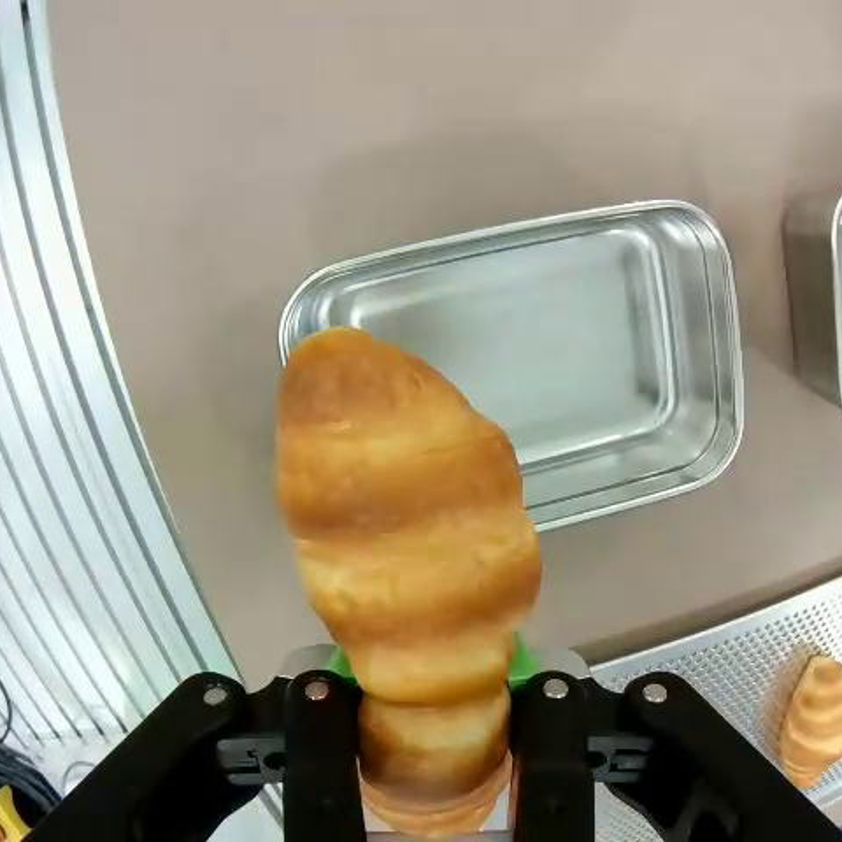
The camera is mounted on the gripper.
Planning a pinch grasp: is the bread at column 399, row 483 narrower than the 1.6 centimeters finger gap? Answer yes or no.
Answer:
no
The bread at column 399, row 483 and the metal tin at column 586, row 328: which of them is farther from the lens?
Answer:
metal tin
